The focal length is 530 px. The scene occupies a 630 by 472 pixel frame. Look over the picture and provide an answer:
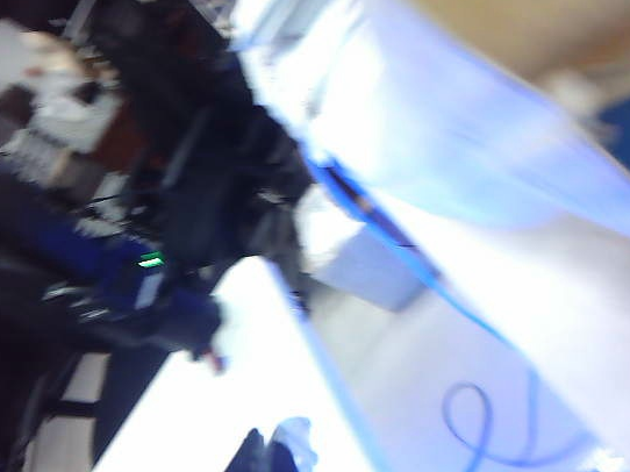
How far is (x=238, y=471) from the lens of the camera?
0.082 meters

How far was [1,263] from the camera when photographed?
1.174 ft

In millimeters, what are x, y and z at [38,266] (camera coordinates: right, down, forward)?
(-192, 21, 369)

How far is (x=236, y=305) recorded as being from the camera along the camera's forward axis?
51.6 cm

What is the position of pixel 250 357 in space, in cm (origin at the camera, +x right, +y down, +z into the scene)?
(-5.5, 10.4, 45.3)

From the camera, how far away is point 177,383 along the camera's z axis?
0.549m

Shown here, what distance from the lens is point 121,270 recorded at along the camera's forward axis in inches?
16.53

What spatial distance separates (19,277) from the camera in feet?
1.216

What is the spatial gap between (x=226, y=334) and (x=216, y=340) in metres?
0.014

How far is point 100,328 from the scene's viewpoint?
0.422 meters

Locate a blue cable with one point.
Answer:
[482, 419]

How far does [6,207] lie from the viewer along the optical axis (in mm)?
356
